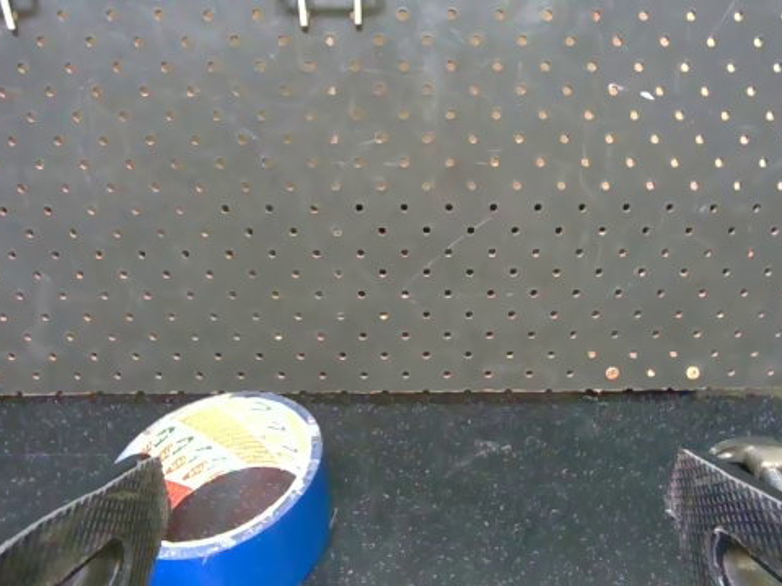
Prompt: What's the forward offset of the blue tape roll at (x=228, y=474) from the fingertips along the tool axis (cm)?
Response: 12.3cm more.

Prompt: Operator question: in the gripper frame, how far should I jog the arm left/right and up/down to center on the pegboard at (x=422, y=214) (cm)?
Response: It's 0.2cm to the left and 2.9cm down.

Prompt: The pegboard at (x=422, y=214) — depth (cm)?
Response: 30.5cm, roughly.

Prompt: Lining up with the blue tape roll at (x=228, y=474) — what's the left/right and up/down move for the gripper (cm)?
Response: I'd say 10.1cm to the left and 13.6cm down.

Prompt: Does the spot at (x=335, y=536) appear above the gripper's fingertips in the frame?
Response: No.

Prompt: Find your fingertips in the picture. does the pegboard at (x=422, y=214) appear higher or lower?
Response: The pegboard at (x=422, y=214) is higher in the picture.

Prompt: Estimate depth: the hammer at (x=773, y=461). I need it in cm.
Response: The depth is 27.2cm.

